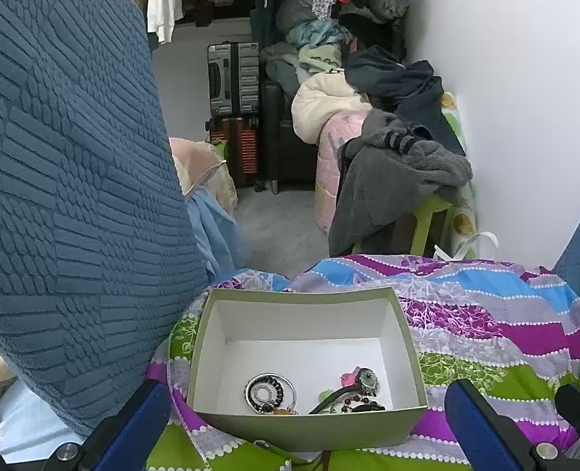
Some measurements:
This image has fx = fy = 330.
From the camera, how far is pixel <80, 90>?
The depth is 22.2 cm.
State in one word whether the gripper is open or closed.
Open
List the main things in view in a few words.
Box, jewelry, bedding, suitcases, pile of clothes
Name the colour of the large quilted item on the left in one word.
Blue
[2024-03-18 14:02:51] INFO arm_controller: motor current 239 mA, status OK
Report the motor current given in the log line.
239 mA
